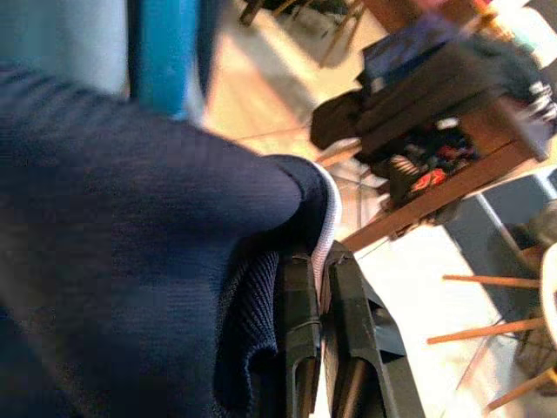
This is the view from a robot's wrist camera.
Along the camera's viewing axis, the spot at <400, 170> is 75.3cm out.
The z-distance from the camera to the spot at <337, 268> is 7.9cm.
From the lens, the spot at <247, 400> is about 6.1cm away.
Depth comparison of the spot at <124, 342> and the spot at <375, 87>: the farther is the spot at <375, 87>.
As the crow flies, the spot at <247, 400> to the spot at <375, 87> is 70.6cm.
